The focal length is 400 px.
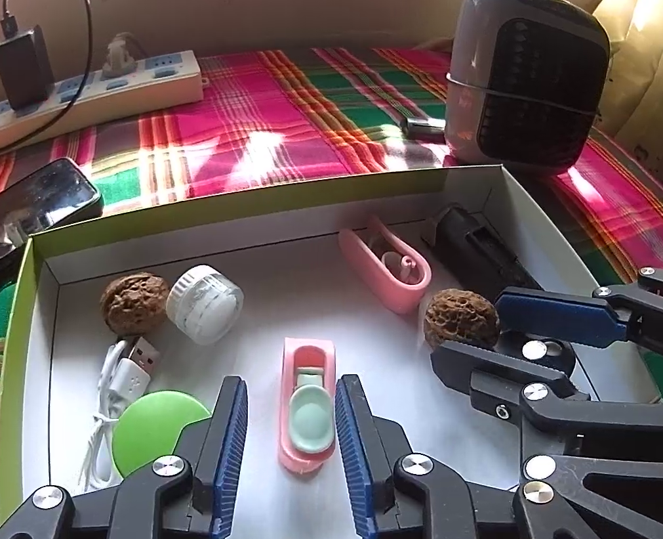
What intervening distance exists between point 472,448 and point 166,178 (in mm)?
214

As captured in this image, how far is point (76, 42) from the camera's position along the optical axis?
13.25 inches

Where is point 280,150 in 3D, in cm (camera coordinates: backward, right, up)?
(-25.5, -3.2, 7.8)

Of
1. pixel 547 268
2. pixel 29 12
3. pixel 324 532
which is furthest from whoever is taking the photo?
pixel 29 12

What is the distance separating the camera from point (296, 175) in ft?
0.770

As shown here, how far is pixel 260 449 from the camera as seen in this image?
0.131m

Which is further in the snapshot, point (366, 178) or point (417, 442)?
point (366, 178)

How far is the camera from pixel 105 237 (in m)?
0.155

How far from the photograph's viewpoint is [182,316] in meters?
0.141

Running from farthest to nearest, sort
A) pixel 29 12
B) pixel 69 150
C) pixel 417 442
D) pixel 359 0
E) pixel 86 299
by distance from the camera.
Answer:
pixel 359 0, pixel 29 12, pixel 69 150, pixel 86 299, pixel 417 442

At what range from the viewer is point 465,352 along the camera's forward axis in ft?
0.428

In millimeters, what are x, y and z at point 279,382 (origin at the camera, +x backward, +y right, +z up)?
(-150, -20, -43)

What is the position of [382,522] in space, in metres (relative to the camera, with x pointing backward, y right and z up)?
(-0.066, 0.011, -0.048)

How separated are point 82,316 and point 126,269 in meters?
0.031

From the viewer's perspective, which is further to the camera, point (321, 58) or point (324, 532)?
point (321, 58)

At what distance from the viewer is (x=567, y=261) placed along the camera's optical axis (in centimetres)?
17.3

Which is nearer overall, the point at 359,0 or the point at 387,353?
the point at 387,353

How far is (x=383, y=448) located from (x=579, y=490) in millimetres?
47

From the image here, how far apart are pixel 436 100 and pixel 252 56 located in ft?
0.646

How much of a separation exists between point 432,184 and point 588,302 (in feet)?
0.330

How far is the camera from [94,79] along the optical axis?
0.283 metres

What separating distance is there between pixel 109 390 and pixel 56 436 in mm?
33

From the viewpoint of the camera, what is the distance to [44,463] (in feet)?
0.346
